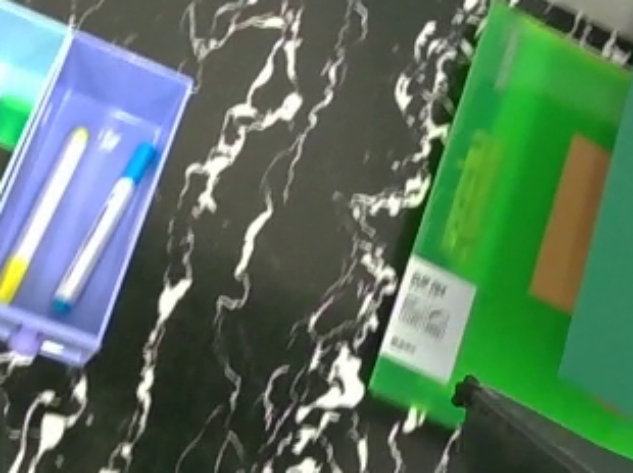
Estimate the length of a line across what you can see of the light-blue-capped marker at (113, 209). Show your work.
Physical size ≈ 12.3 cm
Edge pixels: (57, 310), (150, 144)
Size in the image = √((150 - 57)² + (310 - 144)²) = 190 px
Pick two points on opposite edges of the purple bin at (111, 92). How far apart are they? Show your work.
Physical size ≈ 18.2 cm
Edge pixels: (18, 352), (128, 51)
Size in the image = √((128 - 18)² + (352 - 51)²) = 320 px
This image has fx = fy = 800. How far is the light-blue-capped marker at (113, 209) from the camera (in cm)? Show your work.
Depth = focal length × physical size / size in the image = 800 × 12.3 / 190 = 51.8 cm
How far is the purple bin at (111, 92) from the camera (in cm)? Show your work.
Depth = focal length × physical size / size in the image = 800 × 18.2 / 320 = 45.5 cm
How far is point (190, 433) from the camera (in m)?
0.493
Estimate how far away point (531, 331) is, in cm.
55.1
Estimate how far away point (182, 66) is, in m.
0.545
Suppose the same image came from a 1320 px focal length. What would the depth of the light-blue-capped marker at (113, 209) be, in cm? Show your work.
Depth = focal length × physical size / size in the image = 1320 × 12.3 / 190 = 85.5 cm
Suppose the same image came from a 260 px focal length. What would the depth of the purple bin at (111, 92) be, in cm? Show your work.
Depth = focal length × physical size / size in the image = 260 × 18.2 / 320 = 14.8 cm
